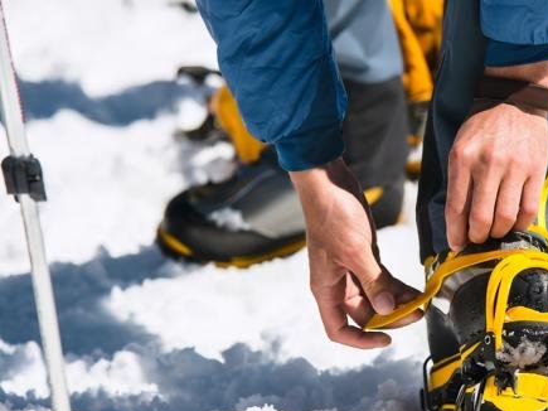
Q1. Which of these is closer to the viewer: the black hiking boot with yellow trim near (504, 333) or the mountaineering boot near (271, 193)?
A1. the black hiking boot with yellow trim

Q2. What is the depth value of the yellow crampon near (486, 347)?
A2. 4.0 feet

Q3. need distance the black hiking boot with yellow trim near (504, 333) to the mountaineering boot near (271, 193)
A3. 2.2 feet

